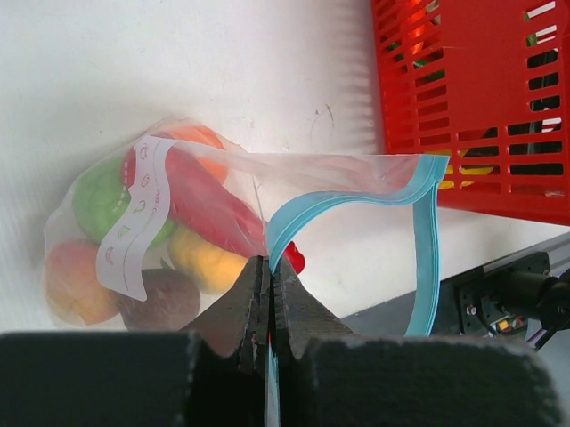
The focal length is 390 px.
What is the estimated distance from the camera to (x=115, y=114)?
34.1 centimetres

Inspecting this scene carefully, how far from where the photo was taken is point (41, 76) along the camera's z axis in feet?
1.05

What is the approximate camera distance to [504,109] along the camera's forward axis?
299mm

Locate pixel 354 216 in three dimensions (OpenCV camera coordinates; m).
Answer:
(0.089, 0.004, 0.435)

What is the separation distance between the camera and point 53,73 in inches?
12.73

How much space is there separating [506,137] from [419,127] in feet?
0.32

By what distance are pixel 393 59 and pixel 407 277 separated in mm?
261

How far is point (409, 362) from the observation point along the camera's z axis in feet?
0.09

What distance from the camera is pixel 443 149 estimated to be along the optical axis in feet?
1.19

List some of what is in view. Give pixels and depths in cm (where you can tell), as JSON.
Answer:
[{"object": "green ball", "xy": [101, 197], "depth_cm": 26.2}, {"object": "red pepper", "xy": [207, 209]}, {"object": "bag", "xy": [322, 173]}]

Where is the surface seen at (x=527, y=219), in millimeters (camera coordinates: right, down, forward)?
(205, 5, 302)

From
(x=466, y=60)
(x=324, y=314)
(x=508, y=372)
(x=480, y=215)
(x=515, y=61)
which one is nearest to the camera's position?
(x=508, y=372)

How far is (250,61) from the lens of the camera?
38.7cm

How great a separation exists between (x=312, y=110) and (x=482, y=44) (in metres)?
0.17

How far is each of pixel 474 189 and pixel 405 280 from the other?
15.9 cm

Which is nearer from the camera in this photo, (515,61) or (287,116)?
(515,61)

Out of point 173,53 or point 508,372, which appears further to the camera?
point 173,53

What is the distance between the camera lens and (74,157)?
32.8cm
